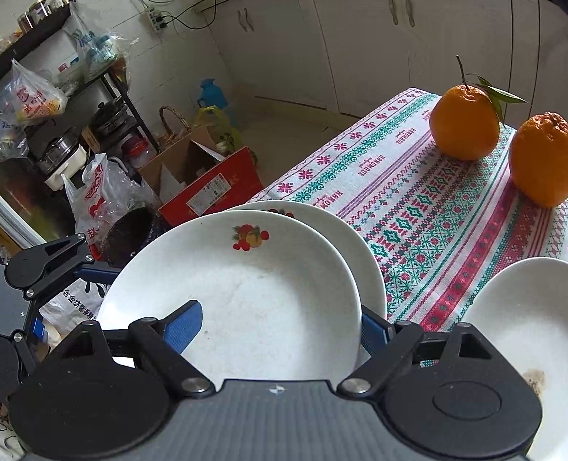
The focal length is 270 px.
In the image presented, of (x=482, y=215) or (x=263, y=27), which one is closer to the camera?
(x=482, y=215)

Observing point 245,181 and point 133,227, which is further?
point 133,227

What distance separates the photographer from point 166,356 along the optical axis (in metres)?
0.064

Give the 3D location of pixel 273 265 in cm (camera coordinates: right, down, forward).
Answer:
(-0.7, 2.3, 17.9)

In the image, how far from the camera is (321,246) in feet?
0.517

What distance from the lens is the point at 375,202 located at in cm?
23.7

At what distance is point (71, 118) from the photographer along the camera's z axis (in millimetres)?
1049

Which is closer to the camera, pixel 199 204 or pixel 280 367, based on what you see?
pixel 280 367

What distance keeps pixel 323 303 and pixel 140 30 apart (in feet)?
5.517

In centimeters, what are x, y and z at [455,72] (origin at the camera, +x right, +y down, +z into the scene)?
(56.0, -52.3, 64.4)

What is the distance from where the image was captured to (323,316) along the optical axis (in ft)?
0.480

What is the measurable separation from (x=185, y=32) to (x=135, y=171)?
892 mm

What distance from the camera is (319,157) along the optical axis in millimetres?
296

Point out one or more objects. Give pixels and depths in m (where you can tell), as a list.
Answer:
- white bowl [534, 322]
- red box [213, 190]: 0.751 m

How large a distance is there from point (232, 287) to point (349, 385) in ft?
0.443

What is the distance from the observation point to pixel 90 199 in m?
0.921

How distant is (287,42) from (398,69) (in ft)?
1.844

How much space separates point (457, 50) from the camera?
0.579 meters
